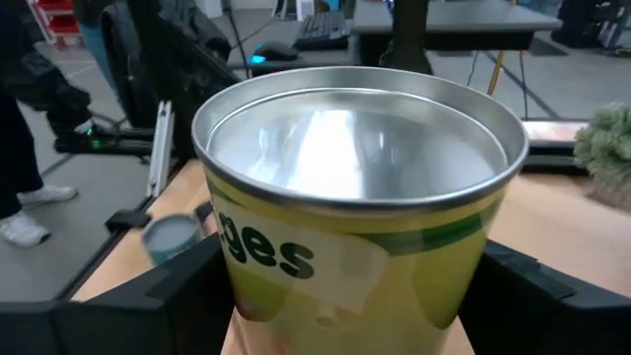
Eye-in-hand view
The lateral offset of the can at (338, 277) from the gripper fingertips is 6 millimetres left.
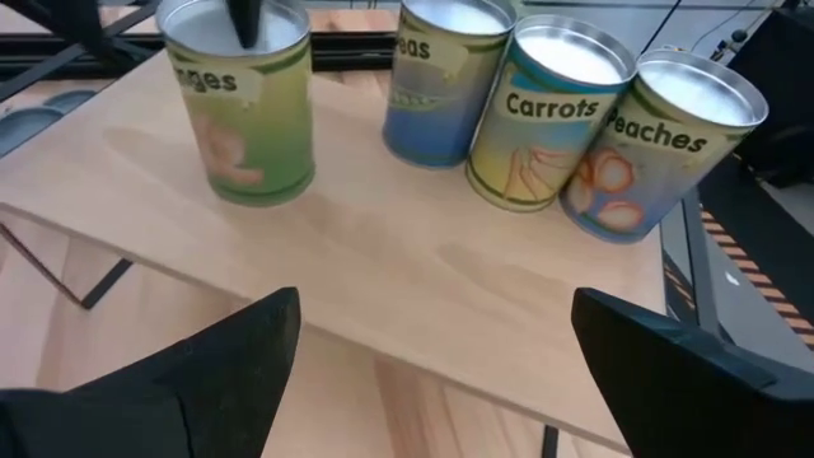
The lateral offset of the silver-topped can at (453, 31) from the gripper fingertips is 14 millimetres right.
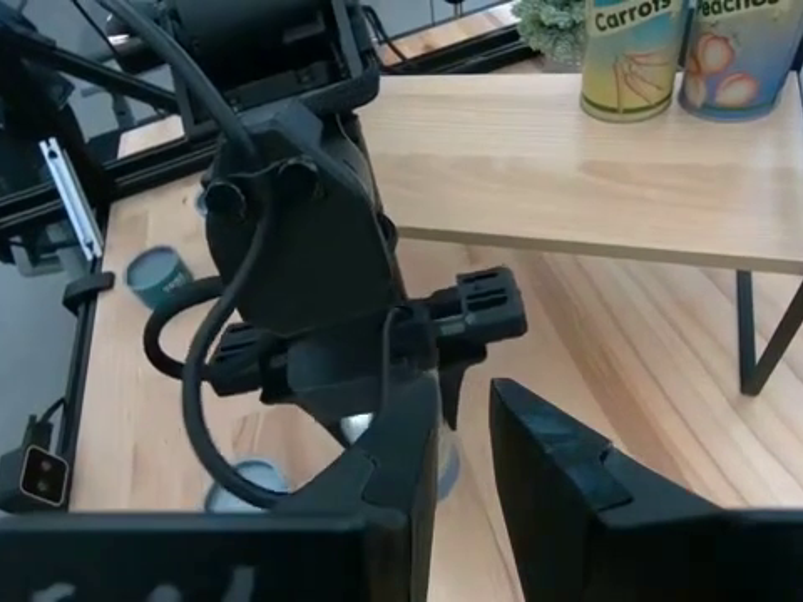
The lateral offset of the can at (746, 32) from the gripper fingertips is 190 millimetres right.
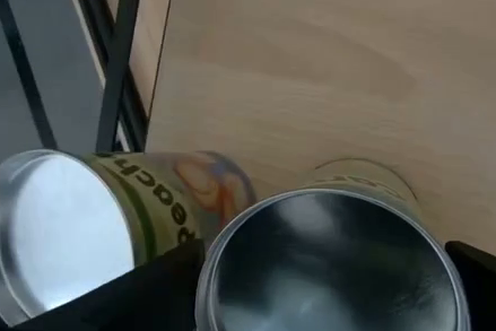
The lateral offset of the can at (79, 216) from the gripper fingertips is 75 millimetres left.
